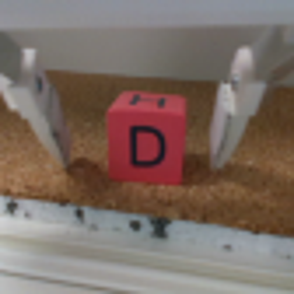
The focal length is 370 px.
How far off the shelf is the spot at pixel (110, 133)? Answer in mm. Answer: 23
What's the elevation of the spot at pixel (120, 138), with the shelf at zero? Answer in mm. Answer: 21
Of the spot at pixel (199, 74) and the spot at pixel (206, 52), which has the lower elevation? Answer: spot at pixel (199, 74)
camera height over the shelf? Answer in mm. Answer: 77
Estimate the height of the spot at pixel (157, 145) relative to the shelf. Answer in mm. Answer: 19
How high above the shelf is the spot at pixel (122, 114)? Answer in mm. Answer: 32
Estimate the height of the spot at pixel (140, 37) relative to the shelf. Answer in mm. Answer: 42
